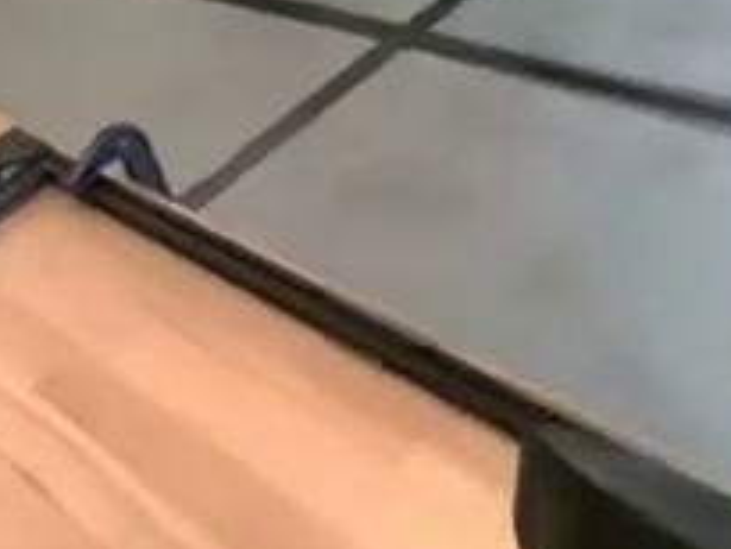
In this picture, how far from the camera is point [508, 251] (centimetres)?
199 cm
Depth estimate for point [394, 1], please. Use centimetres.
270 cm
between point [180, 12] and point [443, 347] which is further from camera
point [180, 12]
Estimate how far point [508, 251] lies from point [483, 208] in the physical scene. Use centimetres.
12 cm
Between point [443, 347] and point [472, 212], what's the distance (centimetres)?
140 cm
